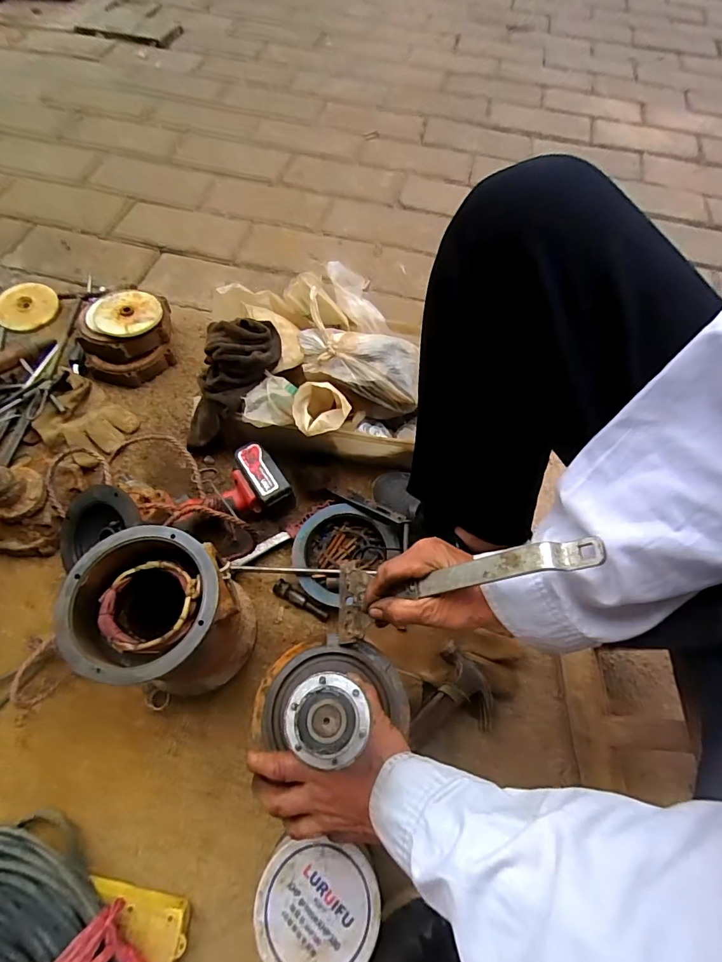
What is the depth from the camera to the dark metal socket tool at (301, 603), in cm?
64.2
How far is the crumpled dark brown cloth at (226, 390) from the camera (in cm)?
69.7
